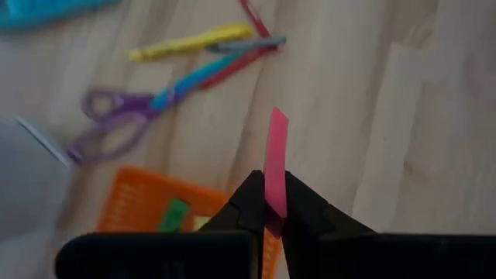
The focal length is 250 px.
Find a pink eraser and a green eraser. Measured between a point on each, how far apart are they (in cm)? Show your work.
Pink eraser: at (276, 158), depth: about 9.5 cm
Green eraser: at (174, 215), depth: about 25.4 cm
Gap in the image plane: about 11.0 cm
Depth gap = 25.4 - 9.5 = 15.9 cm
Straight-line distance = sqrt(gap in the image plane^2 + depth gap^2) = sqrt(11.0^2 + 15.9^2) = 19.3 cm
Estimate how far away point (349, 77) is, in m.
0.287
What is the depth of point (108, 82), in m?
0.271
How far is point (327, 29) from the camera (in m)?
0.291
